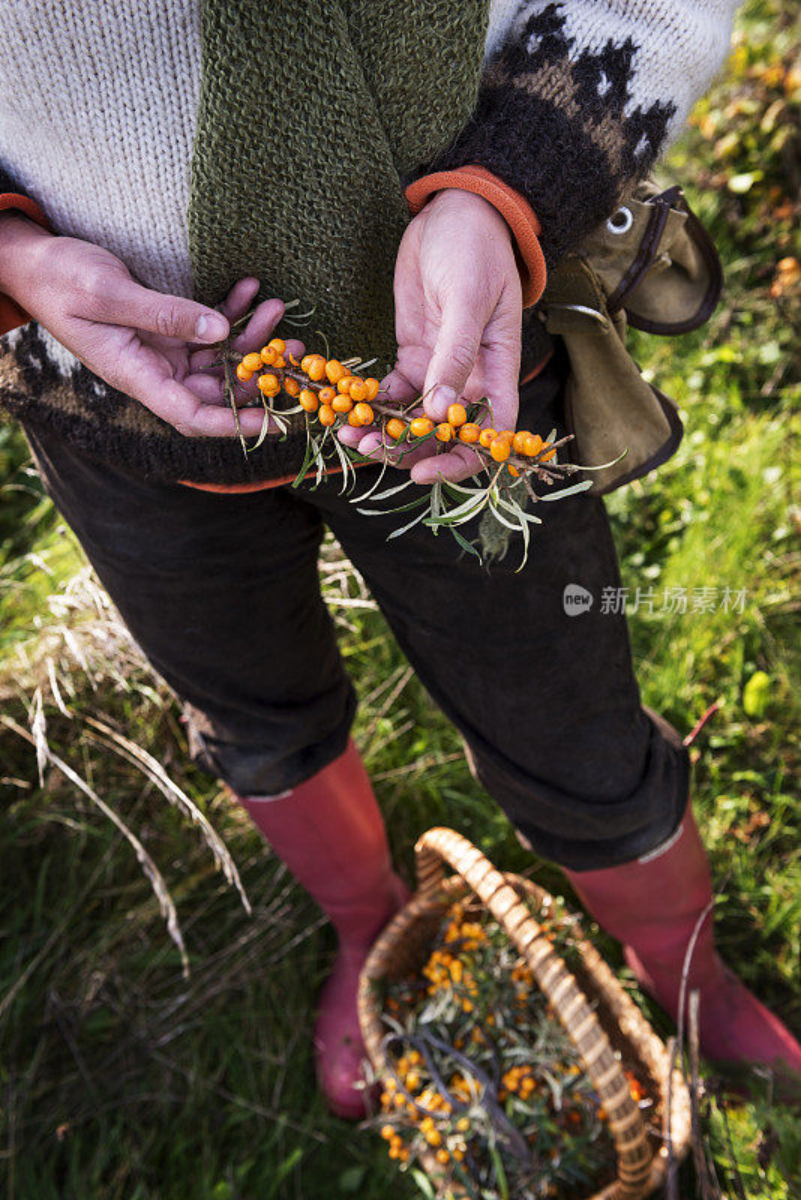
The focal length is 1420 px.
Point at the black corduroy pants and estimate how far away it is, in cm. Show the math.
Position in the image: (438, 617)
Edge pixels: (42, 477), (686, 756)
Apparent size = √((686 − 42)² + (756 − 477)²) = 702 px
True size ≈ 51.2 cm
Distance = focal length × true size ÷ apparent size = 1420 × 51.2 ÷ 702 = 103.6 cm
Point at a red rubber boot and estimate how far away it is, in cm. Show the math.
Position in the image: (347, 896)
Edge pixels: (329, 767), (353, 1118)
Apparent size = √((353 − 329)² + (1118 − 767)²) = 352 px
True size ≈ 33.5 cm
Distance = focal length × true size ÷ apparent size = 1420 × 33.5 ÷ 352 = 135.1 cm
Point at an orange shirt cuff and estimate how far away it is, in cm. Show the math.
Position in the image: (507, 210)
Edge pixels: (435, 171), (546, 273)
Apparent size = √((546 − 435)² + (273 − 171)²) = 151 px
True size ≈ 8.8 cm
Distance = focal length × true size ÷ apparent size = 1420 × 8.8 ÷ 151 = 82.8 cm
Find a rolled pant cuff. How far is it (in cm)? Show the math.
Position in the image: (606, 819)
Edge pixels: (521, 839), (689, 783)
Apparent size = √((689 − 521)² + (839 − 783)²) = 177 px
True size ≈ 13.7 cm
Distance = focal length × true size ÷ apparent size = 1420 × 13.7 ÷ 177 = 109.9 cm
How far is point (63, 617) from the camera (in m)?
1.634
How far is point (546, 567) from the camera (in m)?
0.972
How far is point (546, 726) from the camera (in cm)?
102.9
